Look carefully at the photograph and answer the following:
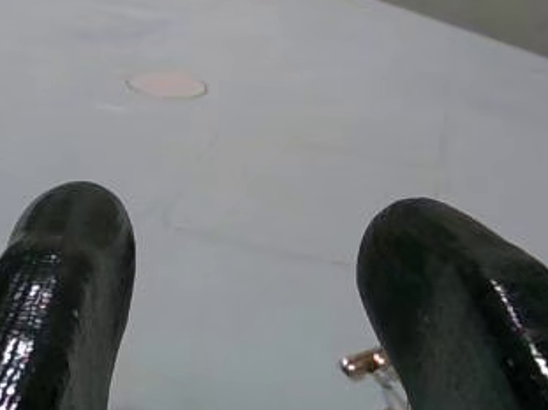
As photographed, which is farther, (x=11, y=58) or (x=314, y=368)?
(x=11, y=58)

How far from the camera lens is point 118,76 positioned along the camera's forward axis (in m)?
0.412

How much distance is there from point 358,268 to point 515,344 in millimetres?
43

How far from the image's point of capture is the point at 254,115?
1.266 ft

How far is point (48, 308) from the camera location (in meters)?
0.066

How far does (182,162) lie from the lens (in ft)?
1.036

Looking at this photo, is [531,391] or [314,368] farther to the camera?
[314,368]

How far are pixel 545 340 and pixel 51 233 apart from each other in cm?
5.1

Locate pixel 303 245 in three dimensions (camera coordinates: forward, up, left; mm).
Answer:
(265, -14, -10)

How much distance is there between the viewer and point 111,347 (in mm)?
89

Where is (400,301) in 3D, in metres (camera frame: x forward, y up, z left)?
(0.094, -0.012, -0.016)

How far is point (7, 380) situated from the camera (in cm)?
6.0

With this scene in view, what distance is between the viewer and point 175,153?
0.323m

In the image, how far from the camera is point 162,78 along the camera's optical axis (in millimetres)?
421

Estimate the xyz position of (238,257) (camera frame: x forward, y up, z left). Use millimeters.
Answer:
(250, -18, 13)

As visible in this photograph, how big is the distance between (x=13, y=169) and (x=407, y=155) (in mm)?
190

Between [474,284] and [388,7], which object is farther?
[388,7]

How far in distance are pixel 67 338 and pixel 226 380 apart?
13.1cm

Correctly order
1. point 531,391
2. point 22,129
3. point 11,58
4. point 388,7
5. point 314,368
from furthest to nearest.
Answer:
point 388,7, point 11,58, point 22,129, point 314,368, point 531,391

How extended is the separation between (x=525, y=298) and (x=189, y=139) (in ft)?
0.910

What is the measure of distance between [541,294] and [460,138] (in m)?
0.338

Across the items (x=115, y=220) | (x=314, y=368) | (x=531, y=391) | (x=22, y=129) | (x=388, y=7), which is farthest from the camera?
(x=388, y=7)

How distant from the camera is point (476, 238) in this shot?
3.40 inches
